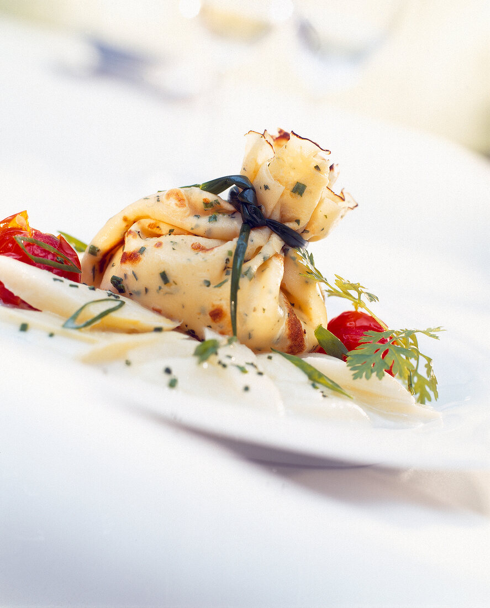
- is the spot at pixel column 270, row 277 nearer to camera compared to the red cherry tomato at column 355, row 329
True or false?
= True.
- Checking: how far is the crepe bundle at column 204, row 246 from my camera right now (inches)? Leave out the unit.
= 12.0
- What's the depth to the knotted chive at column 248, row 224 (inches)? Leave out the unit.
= 12.2
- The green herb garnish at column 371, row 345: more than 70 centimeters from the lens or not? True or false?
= False.
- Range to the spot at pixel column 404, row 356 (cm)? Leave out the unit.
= 29.4
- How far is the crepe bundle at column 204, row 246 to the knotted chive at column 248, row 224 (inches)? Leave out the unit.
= 0.7
